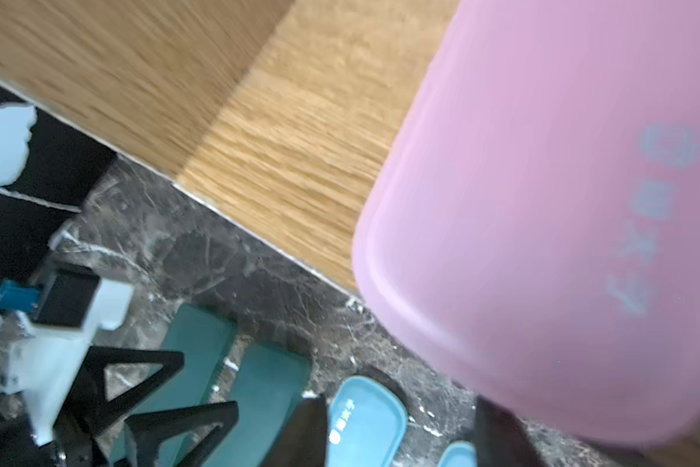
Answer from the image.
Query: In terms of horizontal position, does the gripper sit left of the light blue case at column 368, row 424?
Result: No
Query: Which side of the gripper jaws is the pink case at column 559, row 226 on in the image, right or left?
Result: Right
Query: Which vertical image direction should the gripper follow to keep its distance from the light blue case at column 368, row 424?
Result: Up
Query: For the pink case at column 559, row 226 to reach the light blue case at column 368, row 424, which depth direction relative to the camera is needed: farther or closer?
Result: Farther
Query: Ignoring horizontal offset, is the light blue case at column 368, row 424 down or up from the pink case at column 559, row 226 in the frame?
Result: Down
